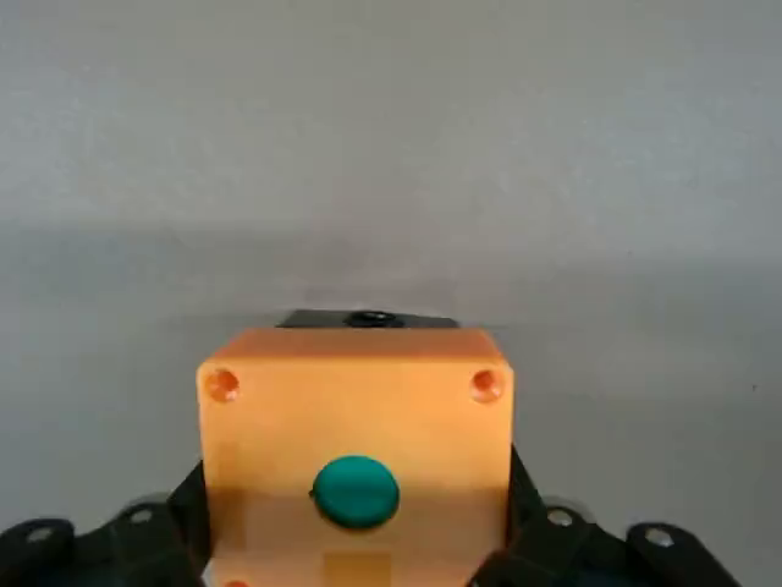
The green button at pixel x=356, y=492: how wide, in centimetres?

Probably around 2.1 cm.

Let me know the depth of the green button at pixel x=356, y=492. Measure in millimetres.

Maybe 118 mm.

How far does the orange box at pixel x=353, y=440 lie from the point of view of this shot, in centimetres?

Looks like 11.6 cm.

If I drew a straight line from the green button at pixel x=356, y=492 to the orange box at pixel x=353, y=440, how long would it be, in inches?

They're about 0.5 in apart.

